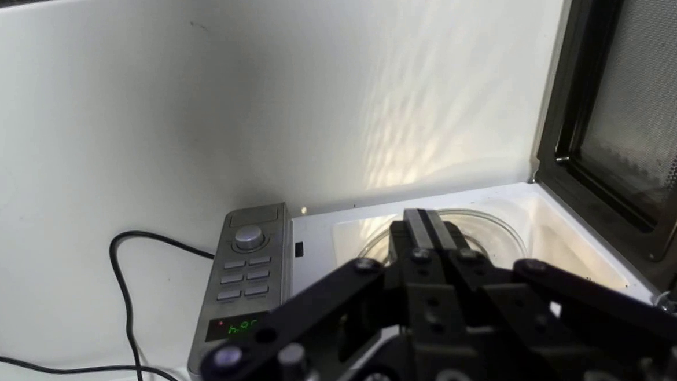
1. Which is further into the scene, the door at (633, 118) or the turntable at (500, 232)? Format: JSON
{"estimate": "turntable"}
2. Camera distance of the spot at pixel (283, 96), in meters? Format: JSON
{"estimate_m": 0.469}
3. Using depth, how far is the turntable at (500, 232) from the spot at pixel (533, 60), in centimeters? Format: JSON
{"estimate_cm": 22.8}
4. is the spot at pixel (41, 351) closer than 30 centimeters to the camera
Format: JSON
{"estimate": false}
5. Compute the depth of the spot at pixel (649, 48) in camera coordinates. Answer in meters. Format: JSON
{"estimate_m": 0.365}
